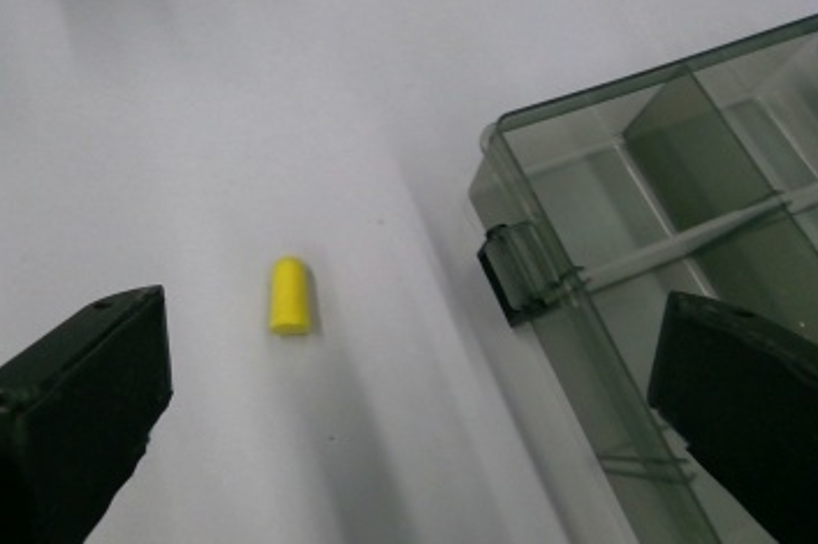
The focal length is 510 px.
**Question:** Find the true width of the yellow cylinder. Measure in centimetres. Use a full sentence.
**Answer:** A gripper closing on the yellow cylinder needs an opening of about 1.1 cm.

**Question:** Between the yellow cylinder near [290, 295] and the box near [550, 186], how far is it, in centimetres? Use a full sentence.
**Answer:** The direct distance between the box and the yellow cylinder works out to 9.9 cm.

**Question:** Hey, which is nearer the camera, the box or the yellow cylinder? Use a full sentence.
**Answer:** Out of the box and the yellow cylinder, closest to the camera is the yellow cylinder.

